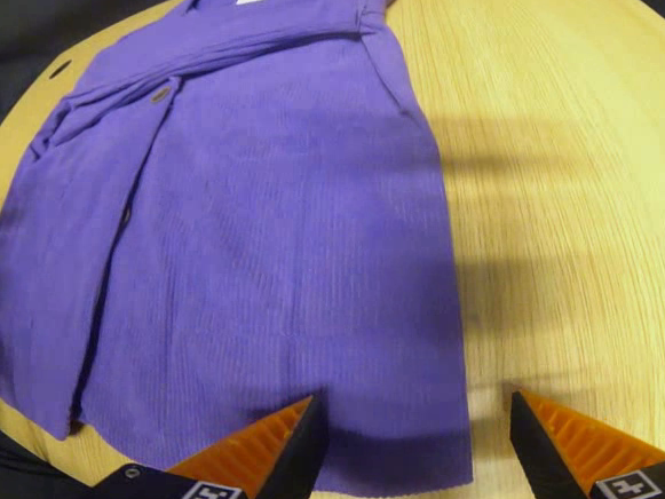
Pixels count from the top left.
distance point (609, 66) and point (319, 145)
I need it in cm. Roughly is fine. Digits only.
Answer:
26
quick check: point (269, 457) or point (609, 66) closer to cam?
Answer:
point (269, 457)
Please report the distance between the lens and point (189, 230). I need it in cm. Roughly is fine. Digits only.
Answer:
19
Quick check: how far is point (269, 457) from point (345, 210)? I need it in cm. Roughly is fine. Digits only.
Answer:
13
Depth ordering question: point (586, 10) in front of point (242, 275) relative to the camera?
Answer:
nope
